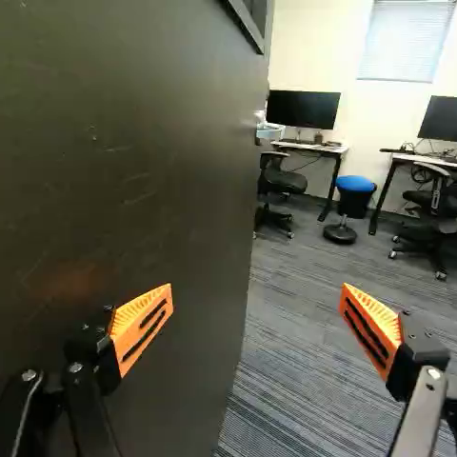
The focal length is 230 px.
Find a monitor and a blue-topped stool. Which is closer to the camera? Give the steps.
Monitor: pixel (294, 109), depth ≈ 259.2 cm
Blue-topped stool: pixel (356, 189), depth ≈ 187.1 cm
Compare the depths: 187.1 < 259.2
Closer: blue-topped stool
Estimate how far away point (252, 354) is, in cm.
111.6
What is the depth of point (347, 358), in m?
1.13
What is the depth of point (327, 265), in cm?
184.7
